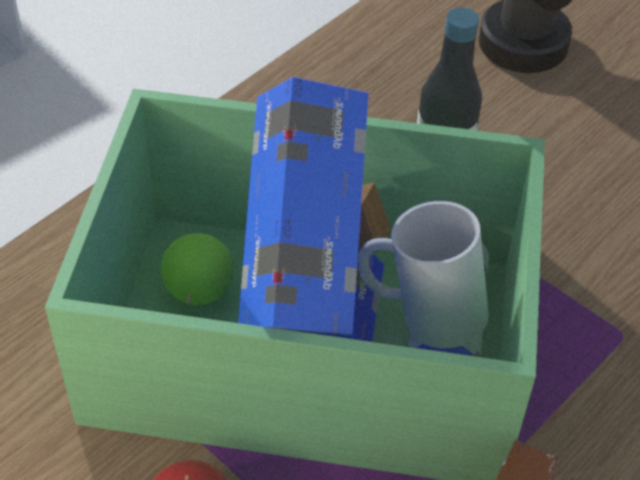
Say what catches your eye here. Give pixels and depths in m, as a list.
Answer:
- mug (439, 286): 0.936 m

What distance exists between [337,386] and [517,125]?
500mm

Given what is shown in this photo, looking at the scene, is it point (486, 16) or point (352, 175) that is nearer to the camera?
point (352, 175)

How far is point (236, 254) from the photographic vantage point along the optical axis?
1147 mm

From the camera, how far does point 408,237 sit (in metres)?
0.981

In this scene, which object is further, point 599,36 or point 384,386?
point 599,36

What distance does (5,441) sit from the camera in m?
1.007

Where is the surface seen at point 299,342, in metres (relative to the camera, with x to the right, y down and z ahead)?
(-0.016, 0.078, 0.872)

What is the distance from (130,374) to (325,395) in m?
0.163

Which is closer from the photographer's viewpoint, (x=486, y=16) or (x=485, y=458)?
(x=485, y=458)

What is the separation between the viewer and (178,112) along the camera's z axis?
1058mm

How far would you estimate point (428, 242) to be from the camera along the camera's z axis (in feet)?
3.275

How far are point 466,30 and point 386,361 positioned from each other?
1.100ft

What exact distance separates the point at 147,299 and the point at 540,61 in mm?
549

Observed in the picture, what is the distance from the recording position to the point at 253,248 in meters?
0.919

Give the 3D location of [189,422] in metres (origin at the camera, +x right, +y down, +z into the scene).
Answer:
(-0.112, 0.157, 0.983)

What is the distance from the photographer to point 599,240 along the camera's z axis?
117.8 cm

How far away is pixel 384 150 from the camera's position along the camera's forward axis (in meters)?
1.053
